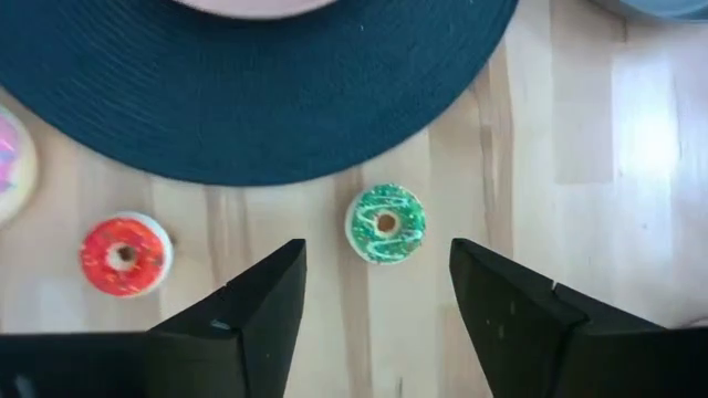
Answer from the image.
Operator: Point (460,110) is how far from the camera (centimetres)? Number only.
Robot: 23.5
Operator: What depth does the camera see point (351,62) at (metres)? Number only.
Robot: 0.226
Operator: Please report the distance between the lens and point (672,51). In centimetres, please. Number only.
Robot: 24.9
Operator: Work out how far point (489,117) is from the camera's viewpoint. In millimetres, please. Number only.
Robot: 238
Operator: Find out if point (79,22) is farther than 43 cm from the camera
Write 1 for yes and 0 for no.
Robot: 0
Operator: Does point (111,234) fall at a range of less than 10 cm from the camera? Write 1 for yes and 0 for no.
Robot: 0
